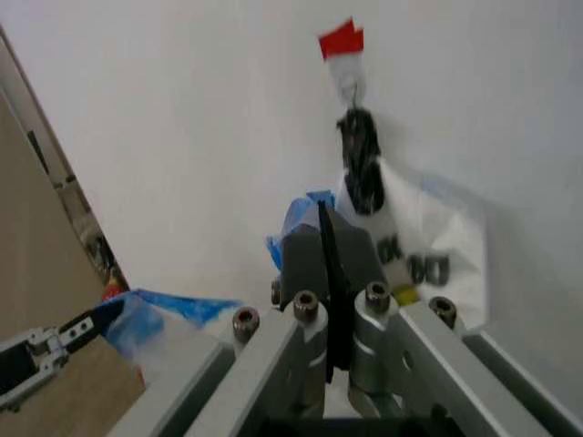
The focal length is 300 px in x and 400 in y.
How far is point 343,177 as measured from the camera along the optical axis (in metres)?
0.44

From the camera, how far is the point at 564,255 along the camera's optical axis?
1.211 feet

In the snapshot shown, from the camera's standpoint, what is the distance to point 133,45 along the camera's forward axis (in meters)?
0.55

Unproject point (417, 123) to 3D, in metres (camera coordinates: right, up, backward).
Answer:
(0.172, 0.097, -0.390)

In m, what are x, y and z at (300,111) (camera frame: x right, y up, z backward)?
(0.019, 0.126, -0.457)

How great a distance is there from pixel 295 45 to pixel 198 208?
339 mm

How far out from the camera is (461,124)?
0.37 m

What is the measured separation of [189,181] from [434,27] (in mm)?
482

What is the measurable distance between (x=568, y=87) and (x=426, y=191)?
0.16 meters

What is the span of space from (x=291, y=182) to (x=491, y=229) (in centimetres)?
29.7

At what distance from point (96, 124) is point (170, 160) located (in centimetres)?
22.5

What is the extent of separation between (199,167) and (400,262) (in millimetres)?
399

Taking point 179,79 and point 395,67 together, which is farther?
point 179,79

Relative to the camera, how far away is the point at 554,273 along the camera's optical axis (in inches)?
15.00

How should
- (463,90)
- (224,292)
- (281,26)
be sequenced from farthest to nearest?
(224,292) → (281,26) → (463,90)

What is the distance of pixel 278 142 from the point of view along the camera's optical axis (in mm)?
492

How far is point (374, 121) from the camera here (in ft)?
1.35

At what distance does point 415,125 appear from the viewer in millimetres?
392

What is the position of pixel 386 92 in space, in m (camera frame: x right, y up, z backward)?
(0.132, 0.129, -0.394)

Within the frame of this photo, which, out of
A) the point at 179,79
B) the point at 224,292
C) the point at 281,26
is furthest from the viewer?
the point at 224,292

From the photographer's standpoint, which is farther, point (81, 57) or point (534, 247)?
point (81, 57)

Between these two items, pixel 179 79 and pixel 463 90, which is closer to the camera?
pixel 463 90

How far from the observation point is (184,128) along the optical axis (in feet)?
1.88
